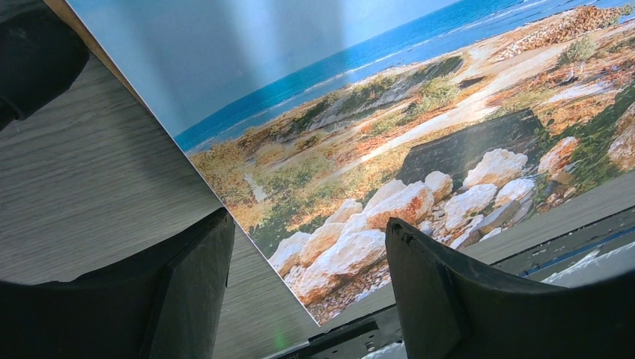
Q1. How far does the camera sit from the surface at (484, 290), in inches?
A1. 2.5 in, roughly.

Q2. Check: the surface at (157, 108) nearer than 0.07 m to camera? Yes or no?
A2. no

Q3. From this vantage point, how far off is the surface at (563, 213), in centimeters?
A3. Its depth is about 30.1 cm.

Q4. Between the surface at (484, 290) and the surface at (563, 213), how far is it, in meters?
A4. I get 0.310 m.

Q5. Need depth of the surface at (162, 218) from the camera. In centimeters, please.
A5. Looks like 14.9 cm.

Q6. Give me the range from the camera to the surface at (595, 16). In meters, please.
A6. I'd estimate 0.149 m.

